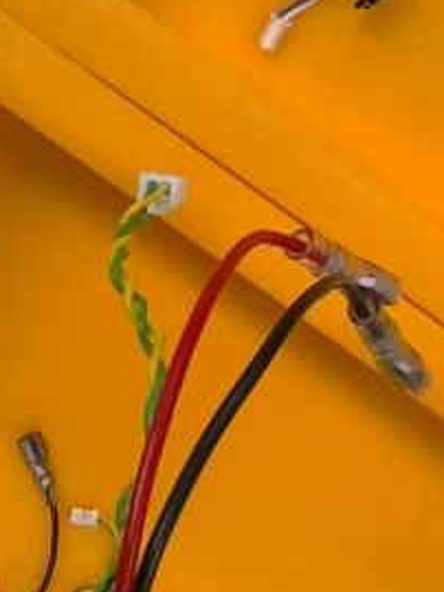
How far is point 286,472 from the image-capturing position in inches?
9.96

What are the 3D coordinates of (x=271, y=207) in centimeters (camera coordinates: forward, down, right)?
(18.0, -1.7, 0.9)

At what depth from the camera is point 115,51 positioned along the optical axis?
176 mm

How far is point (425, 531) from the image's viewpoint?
0.255 metres

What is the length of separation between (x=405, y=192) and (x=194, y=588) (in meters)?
0.129

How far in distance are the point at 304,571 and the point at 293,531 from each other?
0.013 meters

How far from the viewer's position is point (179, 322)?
247 mm

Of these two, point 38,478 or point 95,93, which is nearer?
point 95,93

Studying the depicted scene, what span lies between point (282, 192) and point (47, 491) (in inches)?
4.82

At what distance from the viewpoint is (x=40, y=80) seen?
176 mm

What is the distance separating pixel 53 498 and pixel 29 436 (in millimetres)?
21

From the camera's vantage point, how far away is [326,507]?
25.4cm

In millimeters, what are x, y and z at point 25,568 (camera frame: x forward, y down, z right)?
(257, 84, -61)

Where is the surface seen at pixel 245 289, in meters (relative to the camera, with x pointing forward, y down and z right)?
(0.246, -0.001, 0.006)

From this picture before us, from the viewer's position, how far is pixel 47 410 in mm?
251

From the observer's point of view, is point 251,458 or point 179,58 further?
point 251,458

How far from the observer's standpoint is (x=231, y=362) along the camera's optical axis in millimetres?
249

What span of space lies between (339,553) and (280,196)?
0.410ft

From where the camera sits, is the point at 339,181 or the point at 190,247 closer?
the point at 339,181

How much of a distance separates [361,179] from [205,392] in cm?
9.1

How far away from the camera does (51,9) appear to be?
0.175m
